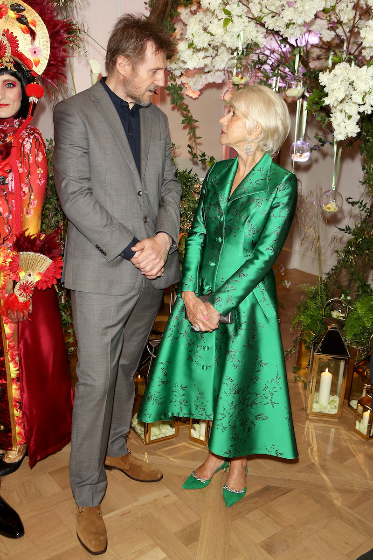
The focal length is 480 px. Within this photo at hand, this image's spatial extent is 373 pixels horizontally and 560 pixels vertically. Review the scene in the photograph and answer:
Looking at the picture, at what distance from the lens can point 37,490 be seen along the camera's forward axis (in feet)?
7.00

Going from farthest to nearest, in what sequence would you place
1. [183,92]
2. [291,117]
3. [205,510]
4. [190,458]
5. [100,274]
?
[291,117], [183,92], [190,458], [205,510], [100,274]

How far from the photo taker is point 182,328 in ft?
6.65

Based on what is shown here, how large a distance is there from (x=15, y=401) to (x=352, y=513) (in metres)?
1.54

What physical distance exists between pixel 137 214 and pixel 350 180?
4.10 meters

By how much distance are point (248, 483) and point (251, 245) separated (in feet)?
3.78

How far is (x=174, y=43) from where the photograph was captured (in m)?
1.86

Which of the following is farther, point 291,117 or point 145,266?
point 291,117

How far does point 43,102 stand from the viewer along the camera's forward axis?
2662 millimetres

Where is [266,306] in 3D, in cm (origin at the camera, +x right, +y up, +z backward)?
(32, -11, -191)

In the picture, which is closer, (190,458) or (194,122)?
(190,458)

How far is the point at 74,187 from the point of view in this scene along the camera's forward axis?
1.66 meters

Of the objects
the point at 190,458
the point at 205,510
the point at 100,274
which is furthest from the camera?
the point at 190,458

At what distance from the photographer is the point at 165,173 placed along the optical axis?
2.03 meters

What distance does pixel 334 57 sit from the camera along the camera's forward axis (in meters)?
2.24

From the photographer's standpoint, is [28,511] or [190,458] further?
[190,458]

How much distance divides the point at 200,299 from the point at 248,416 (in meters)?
0.51

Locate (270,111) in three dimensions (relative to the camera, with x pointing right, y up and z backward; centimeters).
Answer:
(32, 64, -183)

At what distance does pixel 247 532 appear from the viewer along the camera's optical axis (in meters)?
1.94

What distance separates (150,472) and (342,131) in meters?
1.80

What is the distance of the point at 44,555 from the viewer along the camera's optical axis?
1.79 meters

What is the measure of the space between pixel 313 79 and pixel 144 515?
7.77 feet

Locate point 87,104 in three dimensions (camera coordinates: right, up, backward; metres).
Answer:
(-0.35, 0.62, -1.70)
